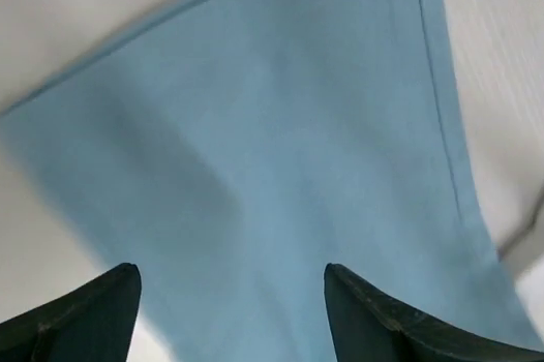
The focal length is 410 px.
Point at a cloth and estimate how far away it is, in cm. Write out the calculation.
Location: (265, 133)
Endpoints: (143, 311), (459, 108)
Apparent span = √((459 - 143)² + (311 - 108)²) = 376 px
Physical span ≈ 20.6 cm
Depth = focal length · physical span / apparent span = 410 · 20.6 / 376 = 22.5 cm
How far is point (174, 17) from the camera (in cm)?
17.8
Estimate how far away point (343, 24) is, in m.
0.193
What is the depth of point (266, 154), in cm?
20.8
